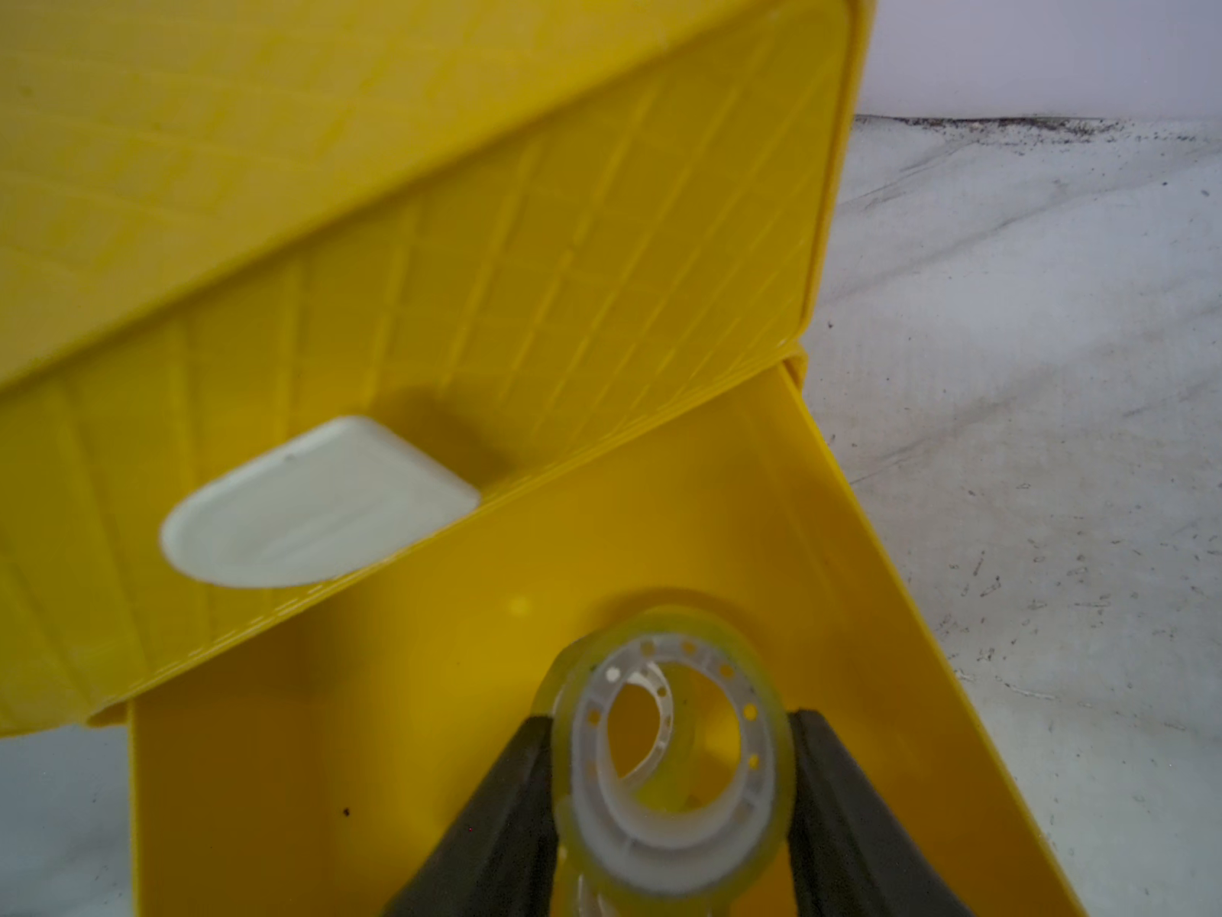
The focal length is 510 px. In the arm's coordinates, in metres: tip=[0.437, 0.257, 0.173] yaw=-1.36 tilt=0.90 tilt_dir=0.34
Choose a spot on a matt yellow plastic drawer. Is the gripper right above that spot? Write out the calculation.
Matt yellow plastic drawer: pixel (470, 221)
Spot straight below the gripper: (721, 717)
Error right in the picture ≈ -0.013 m
Error up in the picture ≈ 0.052 m
Picture right, in the arm's axes = (cos(yaw), sin(yaw)) = (cos(-1.36), sin(-1.36)) = (0.209, -0.978)
Picture up, in the arm's axes = (-sin(yaw), cos(yaw)) = (0.978, 0.209)
Move = error right × picture right + error up × picture up = -0.013 × (0.209, -0.978) + 0.052 × (0.978, 0.209) = (0.048, 0.024) m
New position = tip + move = (0.437, 0.257) + (0.048, 0.024) = (0.485, 0.281) m
Length of the move = √(0.048² + 0.024²) = 0.054 m
Lined up (within 0.02 m)? 0.054 ≥ 0.02, so no
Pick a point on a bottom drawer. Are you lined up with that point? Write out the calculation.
Bottom drawer: pixel (312, 756)
Spot straight below the gripper: (721, 717)
Error right in the picture ≈ -0.125 m
Error up in the picture ≈ -0.011 m
Picture right, in the arm's axes = (cos(yaw), sin(yaw)) = (cos(-1.36), sin(-1.36)) = (0.209, -0.978)
Picture up, in the arm's axes = (-sin(yaw), cos(yaw)) = (0.978, 0.209)
Move = error right × picture right + error up × picture up = -0.125 × (0.209, -0.978) + (-0.011) × (0.978, 0.209) = (-0.037, 0.120) m
New position = tip + move = (0.437, 0.257) + (-0.037, 0.120) = (0.400, 0.377) m
Length of the move = √((-0.037)² + 0.120²) = 0.126 m
Lined up (within 0.02 m)? 0.126 ≥ 0.02, so no
